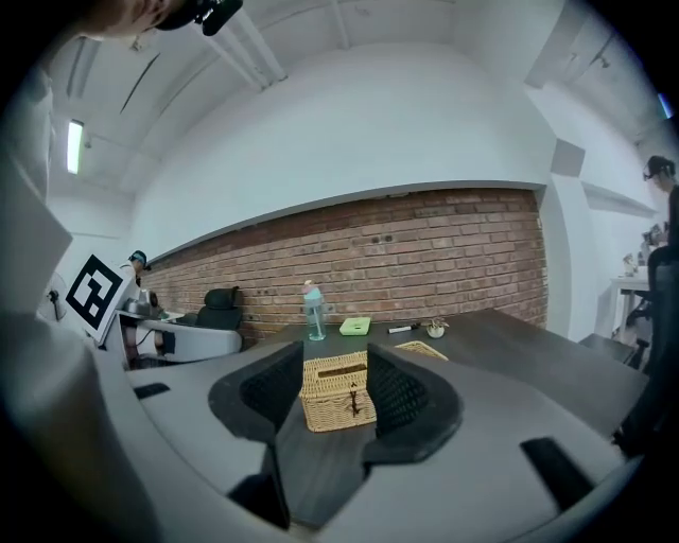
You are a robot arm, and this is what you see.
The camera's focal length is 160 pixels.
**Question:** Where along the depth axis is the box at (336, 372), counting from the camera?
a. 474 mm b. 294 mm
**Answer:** b. 294 mm

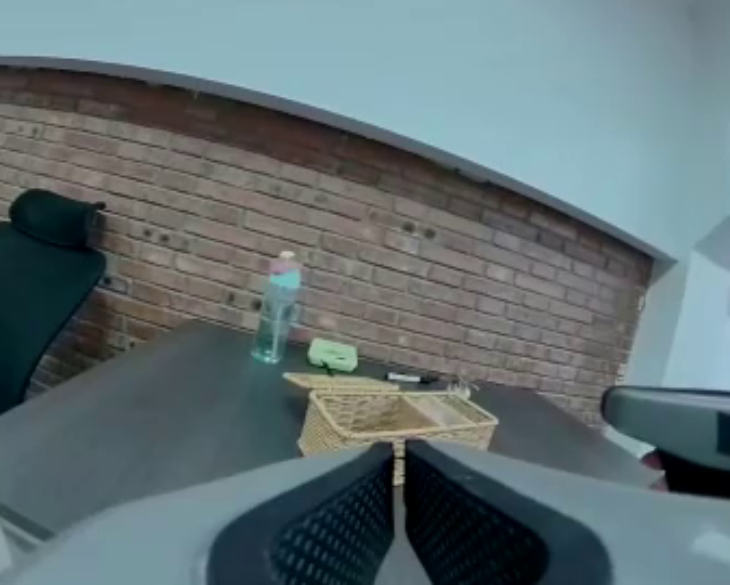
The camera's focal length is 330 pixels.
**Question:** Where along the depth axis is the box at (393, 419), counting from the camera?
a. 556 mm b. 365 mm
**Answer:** a. 556 mm

